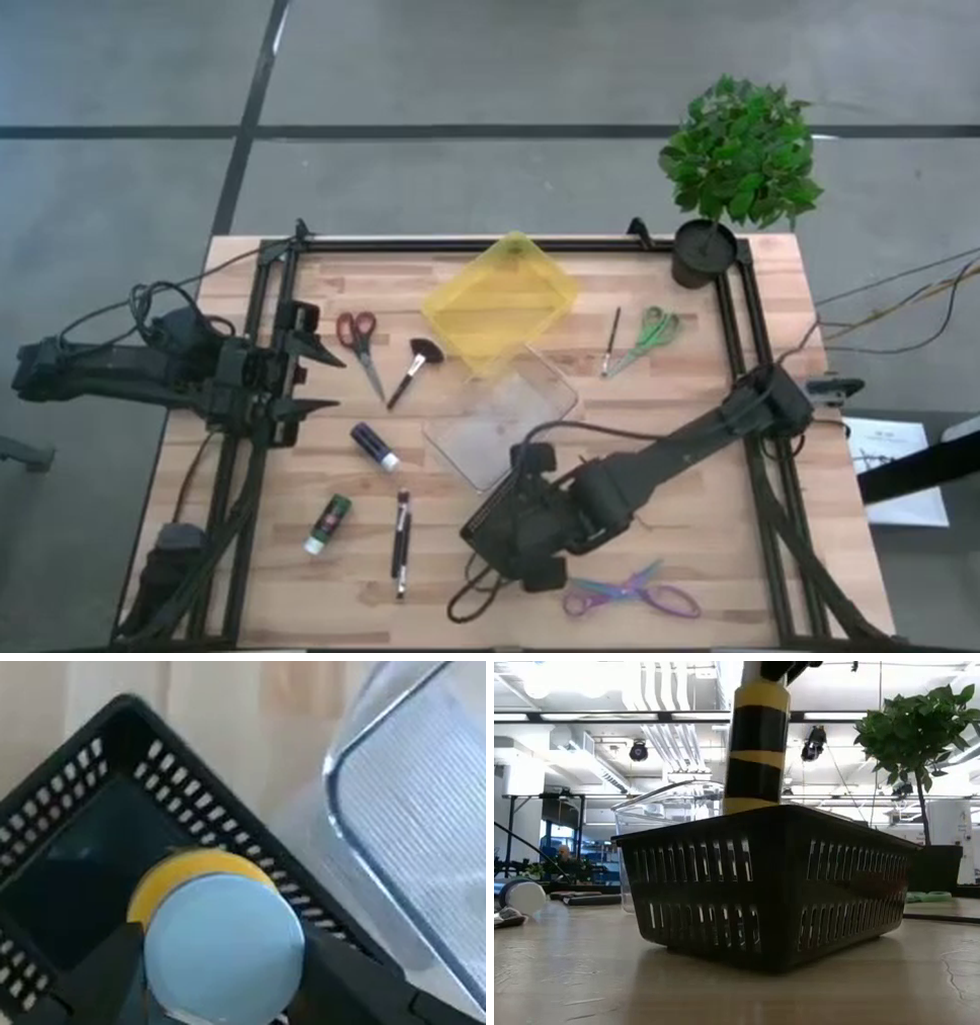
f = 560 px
| 3D distance between the paint bottle at pixel (221, 950) and the surface at (359, 666) | 230 millimetres |
| the paint bottle at pixel (221, 950) depth (from camera) | 91 millimetres |
| distance from camera to the surface at (461, 996) | 287 millimetres |
| real distance the surface at (461, 996) to the surface at (230, 938) | 232 millimetres |
| the surface at (79, 683) z distance from camera | 248 millimetres |
| straight-line distance the surface at (440, 896) to the surface at (79, 683) | 201 millimetres |
| deeper of the surface at (325, 956) and the surface at (440, 896) | The surface at (440, 896) |
| the surface at (230, 938) depth value | 92 millimetres |
